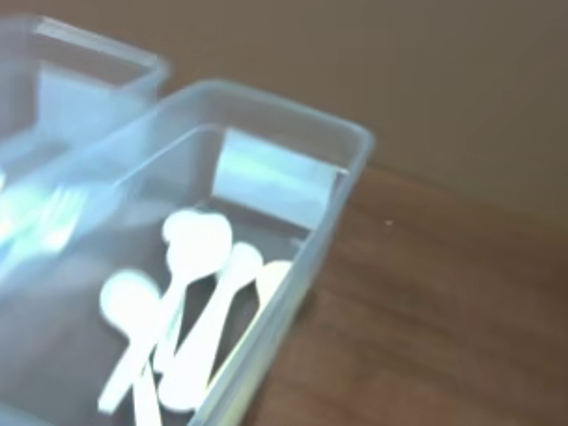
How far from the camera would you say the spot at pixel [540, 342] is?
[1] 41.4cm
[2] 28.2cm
1

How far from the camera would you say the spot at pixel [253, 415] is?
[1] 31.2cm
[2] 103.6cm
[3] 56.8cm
1

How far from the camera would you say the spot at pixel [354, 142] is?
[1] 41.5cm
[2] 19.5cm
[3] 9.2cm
1

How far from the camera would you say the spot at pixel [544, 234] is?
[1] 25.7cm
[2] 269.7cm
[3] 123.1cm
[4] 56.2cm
4

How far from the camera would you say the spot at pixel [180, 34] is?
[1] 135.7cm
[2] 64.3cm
2

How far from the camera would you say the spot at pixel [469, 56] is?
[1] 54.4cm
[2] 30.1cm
1

